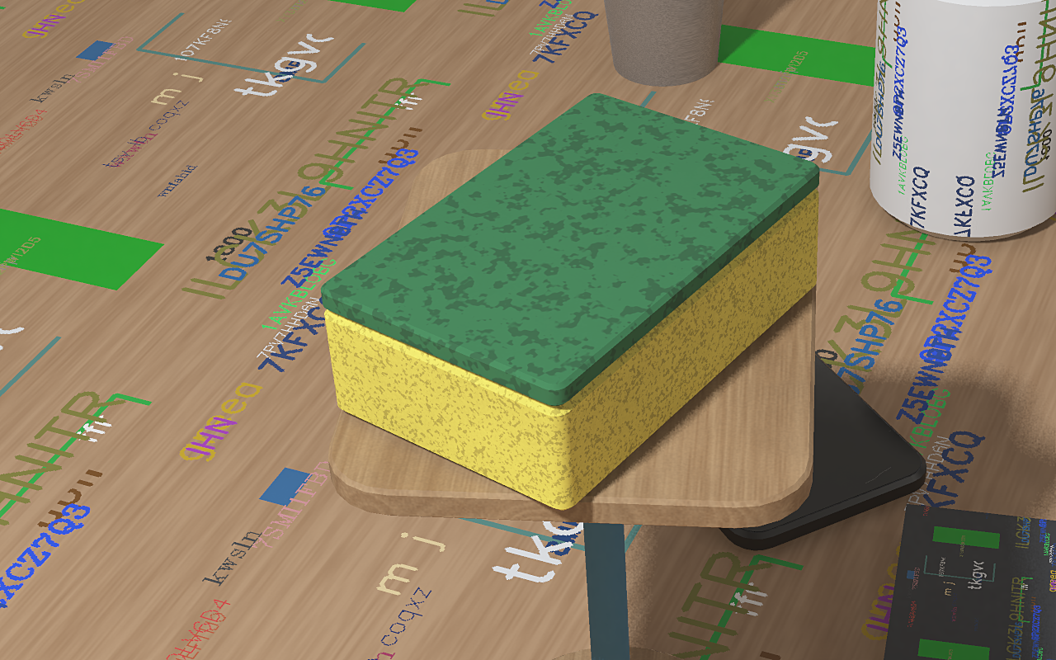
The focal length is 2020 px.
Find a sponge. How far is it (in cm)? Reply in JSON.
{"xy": [573, 294], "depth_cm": 45.6}
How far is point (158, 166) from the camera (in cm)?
91.2
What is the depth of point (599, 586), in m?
0.566
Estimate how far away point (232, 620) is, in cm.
67.1
